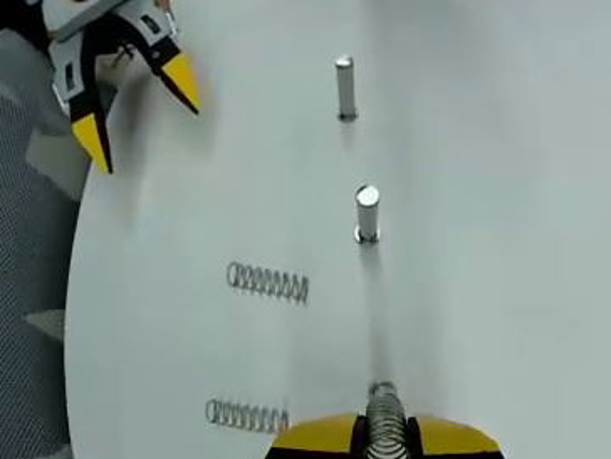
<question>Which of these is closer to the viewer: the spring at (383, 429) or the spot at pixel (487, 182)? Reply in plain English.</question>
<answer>Of the spot at pixel (487, 182) and the spring at (383, 429), the one nearer the lens is the spring at (383, 429).</answer>
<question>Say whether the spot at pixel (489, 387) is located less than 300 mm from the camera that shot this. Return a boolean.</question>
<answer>true</answer>
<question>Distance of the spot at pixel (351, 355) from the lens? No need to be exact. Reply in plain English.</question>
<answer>The distance between the camera and the spot at pixel (351, 355) comes out to 205 mm.</answer>
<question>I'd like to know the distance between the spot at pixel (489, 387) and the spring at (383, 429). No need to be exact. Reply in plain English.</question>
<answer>The actual distance between the spot at pixel (489, 387) and the spring at (383, 429) is close to 117 mm.</answer>
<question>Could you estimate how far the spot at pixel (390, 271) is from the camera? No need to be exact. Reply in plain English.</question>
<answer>The z-distance from the camera to the spot at pixel (390, 271) is 221 mm.</answer>
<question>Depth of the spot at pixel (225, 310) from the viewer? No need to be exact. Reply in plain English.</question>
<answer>From the viewpoint of this photo, the spot at pixel (225, 310) is 229 mm away.</answer>
